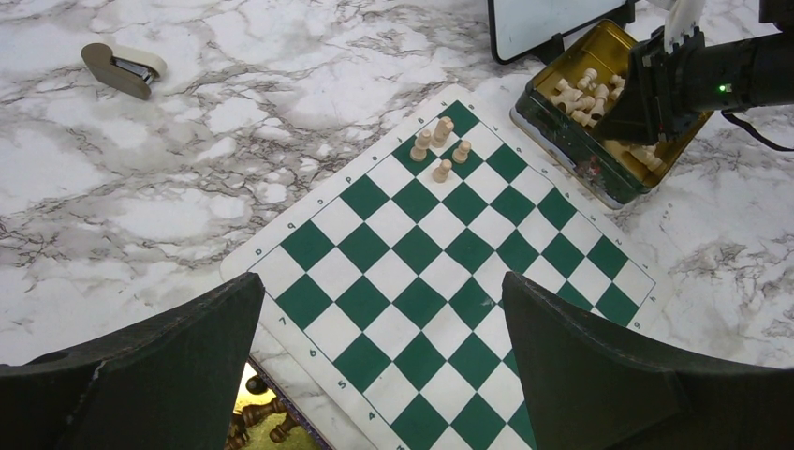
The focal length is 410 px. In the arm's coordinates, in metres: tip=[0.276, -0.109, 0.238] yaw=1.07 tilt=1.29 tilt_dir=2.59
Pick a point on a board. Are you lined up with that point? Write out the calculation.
Board: at (381, 262)
Going straight down, the gripper lands at: (348, 353)
Gap right in the picture ~ 0.028 m
Gap up in the picture ~ 0.084 m
Picture right, in the arm's axes = (cos(yaw), sin(yaw)) = (cos(1.07), sin(1.07)) = (0.480, 0.877)
Picture up, in the arm's axes = (-sin(yaw), cos(yaw)) = (-0.877, 0.480)
Move = gap right * picture right + gap up * picture up = 0.028 * (0.480, 0.877) + 0.084 * (-0.877, 0.480) = (-0.060, 0.065) m
Target = tip + move = (0.276, -0.109) + (-0.060, 0.065) = (0.216, -0.044) m
Length of the move = sqrt((-0.060)**2 + 0.065**2) = 0.088 m
Lined up (within 0.02 m)? 0.088 >= 0.02, so no
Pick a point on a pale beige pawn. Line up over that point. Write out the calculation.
Pale beige pawn: at (420, 147)
Going straight down, the gripper lands at: (348, 353)
Gap right in the picture ~ 0.063 m
Gap up in the picture ~ 0.197 m
Picture right, in the arm's axes = (cos(yaw), sin(yaw)) = (cos(1.07), sin(1.07)) = (0.480, 0.877)
Picture up, in the arm's axes = (-sin(yaw), cos(yaw)) = (-0.877, 0.480)
Move = gap right * picture right + gap up * picture up = 0.063 * (0.480, 0.877) + 0.197 * (-0.877, 0.480) = (-0.143, 0.150) m
Target = tip + move = (0.276, -0.109) + (-0.143, 0.150) = (0.133, 0.041) m
Length of the move = sqrt((-0.143)**2 + 0.150**2) = 0.207 m
Lined up to begin with (within 0.02 m)? 0.207 >= 0.02, so no
